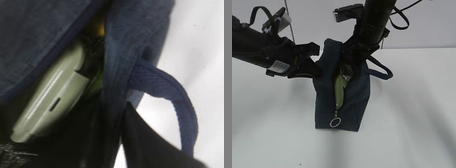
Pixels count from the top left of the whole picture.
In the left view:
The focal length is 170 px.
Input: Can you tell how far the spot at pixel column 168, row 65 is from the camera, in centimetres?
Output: 26.5 cm
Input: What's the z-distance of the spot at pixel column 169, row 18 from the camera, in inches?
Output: 10.0 in
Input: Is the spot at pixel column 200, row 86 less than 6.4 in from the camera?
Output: no
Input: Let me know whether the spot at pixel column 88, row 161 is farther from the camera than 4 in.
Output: no
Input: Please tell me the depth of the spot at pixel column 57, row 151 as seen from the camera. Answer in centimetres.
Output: 6.6 cm
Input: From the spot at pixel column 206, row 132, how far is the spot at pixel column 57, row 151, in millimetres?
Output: 275 mm
